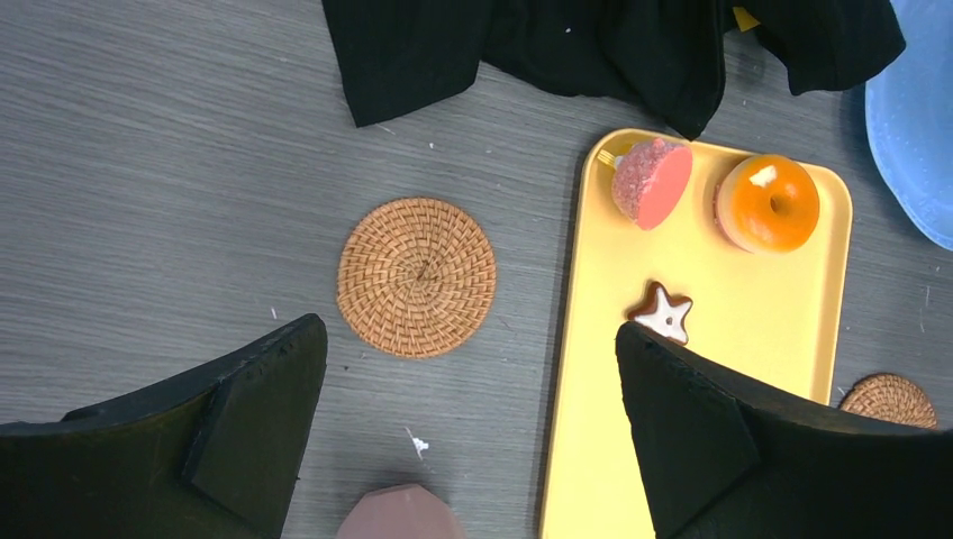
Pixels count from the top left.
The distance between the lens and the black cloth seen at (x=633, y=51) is 291mm.
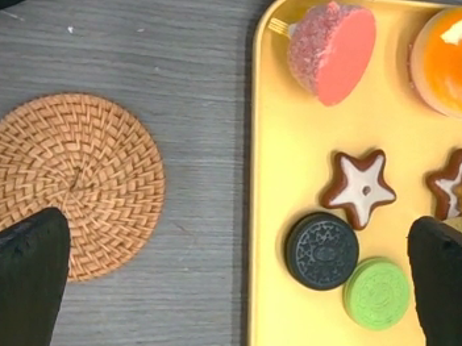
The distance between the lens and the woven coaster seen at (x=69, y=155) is 293mm.
